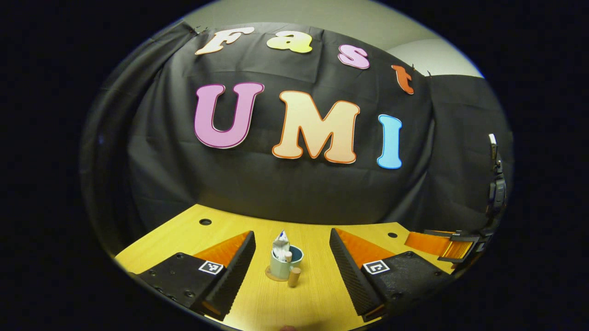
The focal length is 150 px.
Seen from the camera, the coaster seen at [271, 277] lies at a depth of 294mm.
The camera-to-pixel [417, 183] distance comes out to 664mm.
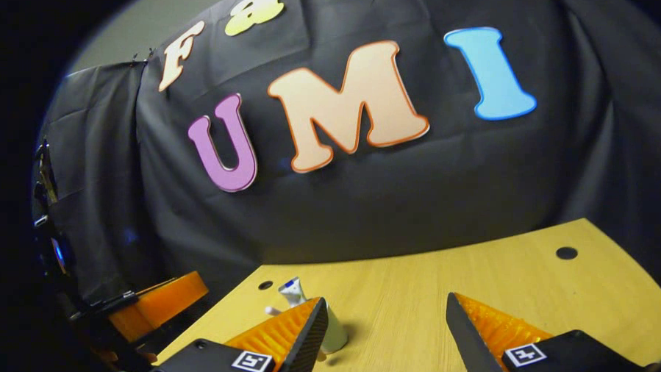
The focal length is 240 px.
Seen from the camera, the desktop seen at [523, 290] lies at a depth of 280mm.
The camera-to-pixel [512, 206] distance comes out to 454mm.
